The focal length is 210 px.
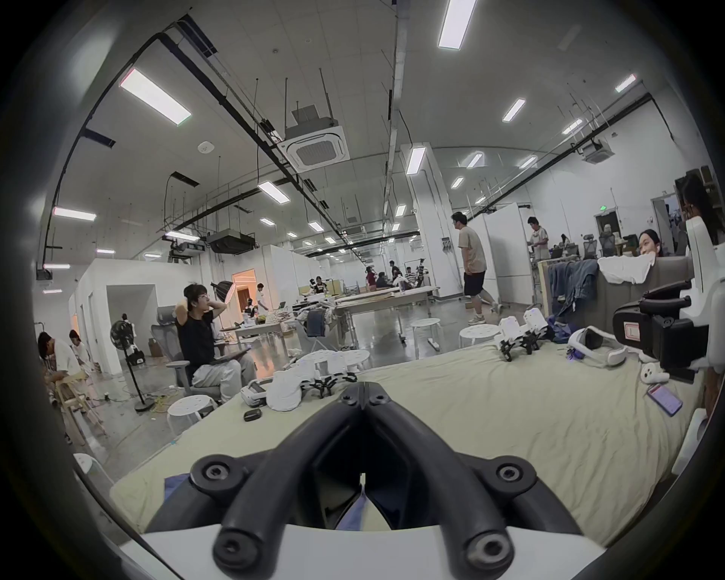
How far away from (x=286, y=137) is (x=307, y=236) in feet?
18.449

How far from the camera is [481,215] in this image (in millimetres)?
3432

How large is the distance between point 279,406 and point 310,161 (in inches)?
146.75

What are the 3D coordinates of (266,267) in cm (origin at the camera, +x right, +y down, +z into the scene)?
(-335.8, -78.1, 692.9)

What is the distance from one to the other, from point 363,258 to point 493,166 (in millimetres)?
6187

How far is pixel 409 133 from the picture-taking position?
4901mm

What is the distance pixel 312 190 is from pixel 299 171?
12.632 feet

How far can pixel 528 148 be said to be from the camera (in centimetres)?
552.5

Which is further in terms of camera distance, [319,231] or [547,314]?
[319,231]

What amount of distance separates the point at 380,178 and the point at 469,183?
11.771 feet

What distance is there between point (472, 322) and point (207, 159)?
7.255 m

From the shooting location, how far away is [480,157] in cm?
605.2

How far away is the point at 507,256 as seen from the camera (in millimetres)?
3249

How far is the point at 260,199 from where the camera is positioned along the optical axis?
630.3cm

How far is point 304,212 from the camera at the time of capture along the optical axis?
7.398 meters

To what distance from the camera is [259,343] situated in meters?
5.370

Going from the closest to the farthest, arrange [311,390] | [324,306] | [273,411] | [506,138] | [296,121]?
[273,411] → [311,390] → [324,306] → [296,121] → [506,138]

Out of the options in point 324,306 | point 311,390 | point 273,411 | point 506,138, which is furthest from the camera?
point 506,138

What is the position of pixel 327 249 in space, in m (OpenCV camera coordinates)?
(-1.305, -1.505, 7.614)

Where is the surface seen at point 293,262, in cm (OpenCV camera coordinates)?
(-248.3, -100.7, 734.9)

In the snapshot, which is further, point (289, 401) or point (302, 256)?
point (302, 256)

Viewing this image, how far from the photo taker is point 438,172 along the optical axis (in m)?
5.850

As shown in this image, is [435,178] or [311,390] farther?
[435,178]
